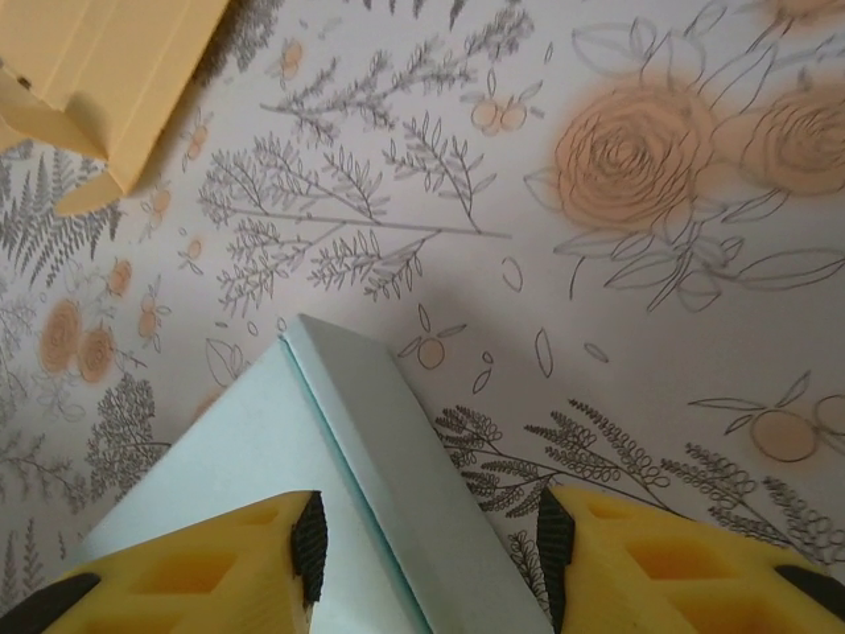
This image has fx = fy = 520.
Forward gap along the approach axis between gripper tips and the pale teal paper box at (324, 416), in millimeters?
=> Roughly 28 mm.
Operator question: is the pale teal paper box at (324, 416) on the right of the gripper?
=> No.
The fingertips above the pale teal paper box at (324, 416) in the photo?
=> No.
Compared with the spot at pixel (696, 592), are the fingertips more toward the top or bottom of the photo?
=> Top.
